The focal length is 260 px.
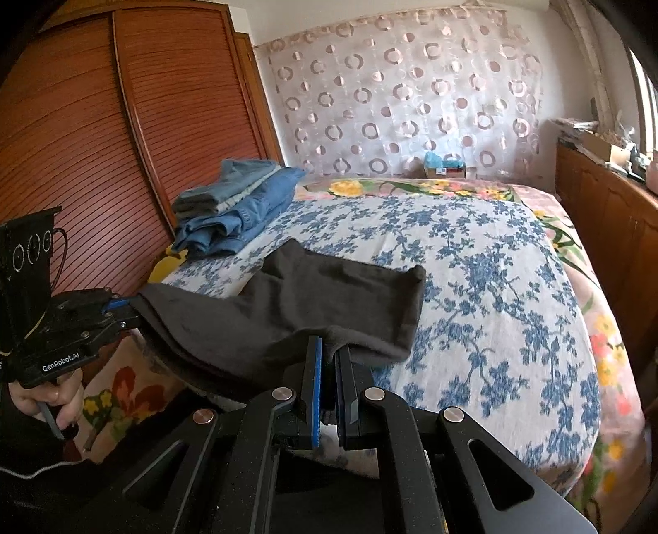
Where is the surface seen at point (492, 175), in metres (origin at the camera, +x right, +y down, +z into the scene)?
(1.283, -0.742, 1.655)

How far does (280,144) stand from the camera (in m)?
2.25

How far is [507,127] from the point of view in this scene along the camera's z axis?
138.4 cm

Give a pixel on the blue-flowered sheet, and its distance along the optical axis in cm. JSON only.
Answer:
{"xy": [494, 288], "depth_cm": 27.4}

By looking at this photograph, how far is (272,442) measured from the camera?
0.188ft

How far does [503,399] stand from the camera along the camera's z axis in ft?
0.54

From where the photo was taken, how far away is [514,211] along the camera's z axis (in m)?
0.42

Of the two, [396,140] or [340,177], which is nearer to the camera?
[396,140]

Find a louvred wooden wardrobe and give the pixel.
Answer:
(80, 143)

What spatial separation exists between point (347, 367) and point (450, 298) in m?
0.23

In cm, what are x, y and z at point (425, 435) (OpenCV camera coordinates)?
(2.9, 5.0, 6.1)

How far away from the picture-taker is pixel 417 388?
0.20m

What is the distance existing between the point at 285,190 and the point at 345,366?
0.51 meters

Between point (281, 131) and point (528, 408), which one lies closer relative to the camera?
point (528, 408)

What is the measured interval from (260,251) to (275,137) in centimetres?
218.7

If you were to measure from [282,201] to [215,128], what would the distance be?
0.82 meters

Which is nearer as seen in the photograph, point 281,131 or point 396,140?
point 396,140

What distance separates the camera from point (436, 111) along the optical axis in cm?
159.3

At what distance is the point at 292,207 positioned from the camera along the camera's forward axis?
0.61m
